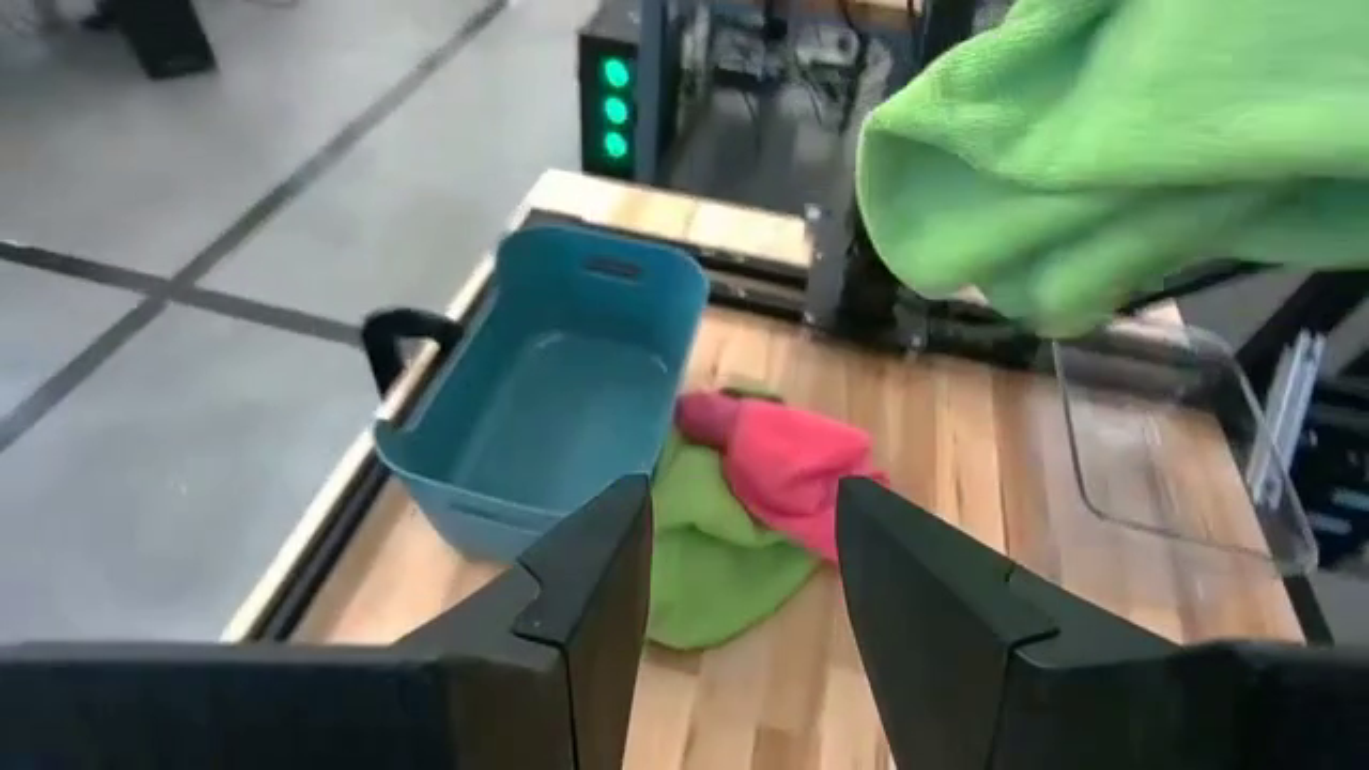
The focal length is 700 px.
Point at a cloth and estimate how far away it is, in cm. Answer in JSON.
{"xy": [792, 450], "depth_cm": 54.5}
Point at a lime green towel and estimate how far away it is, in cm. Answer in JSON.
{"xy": [730, 567], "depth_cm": 51.1}
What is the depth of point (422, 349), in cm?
64.8
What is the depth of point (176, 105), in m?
2.536
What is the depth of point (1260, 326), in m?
0.627
